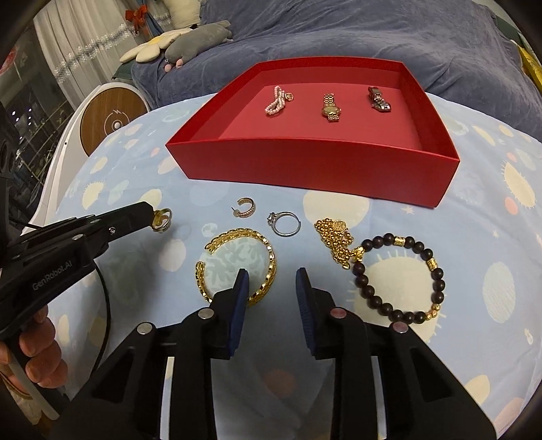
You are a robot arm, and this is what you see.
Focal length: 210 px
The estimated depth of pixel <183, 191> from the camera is 8.0 inches.
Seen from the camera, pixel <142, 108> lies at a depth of 35.7 inches.
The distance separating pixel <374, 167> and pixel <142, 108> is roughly 50.4 inches.
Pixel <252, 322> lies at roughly 4.6 inches from the camera.
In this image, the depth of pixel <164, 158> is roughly 10.1 inches.
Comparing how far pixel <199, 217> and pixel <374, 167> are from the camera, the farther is pixel <199, 217>.
